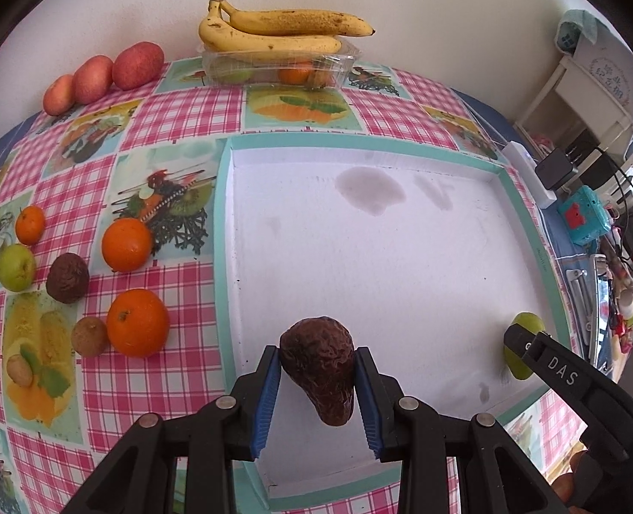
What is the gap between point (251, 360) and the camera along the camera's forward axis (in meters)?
0.136

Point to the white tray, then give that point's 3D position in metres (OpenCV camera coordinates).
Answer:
(394, 247), at (0.057, -0.007, 0.187)

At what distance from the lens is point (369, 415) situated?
0.075 metres

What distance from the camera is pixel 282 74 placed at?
256 mm

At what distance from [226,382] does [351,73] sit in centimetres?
41.9

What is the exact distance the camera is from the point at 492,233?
0.221 metres

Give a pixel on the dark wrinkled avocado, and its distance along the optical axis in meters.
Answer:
(318, 379), 0.100 meters

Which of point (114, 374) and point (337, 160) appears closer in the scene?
point (114, 374)

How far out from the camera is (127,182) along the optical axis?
17.5cm

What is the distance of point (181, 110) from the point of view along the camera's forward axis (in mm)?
219

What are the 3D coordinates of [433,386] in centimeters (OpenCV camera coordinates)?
(7.8, 8.4, 14.7)

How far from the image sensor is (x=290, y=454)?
0.116m

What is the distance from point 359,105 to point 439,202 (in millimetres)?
149

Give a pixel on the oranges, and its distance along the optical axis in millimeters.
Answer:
(137, 323), 107 millimeters

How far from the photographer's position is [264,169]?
0.196m

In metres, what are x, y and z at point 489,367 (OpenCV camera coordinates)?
(0.136, 0.082, 0.160)

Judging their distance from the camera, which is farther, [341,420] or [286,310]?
[286,310]

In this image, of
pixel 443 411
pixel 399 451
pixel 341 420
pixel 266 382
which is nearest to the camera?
pixel 399 451

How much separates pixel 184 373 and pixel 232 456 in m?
0.088

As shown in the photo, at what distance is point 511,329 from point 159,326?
0.757ft
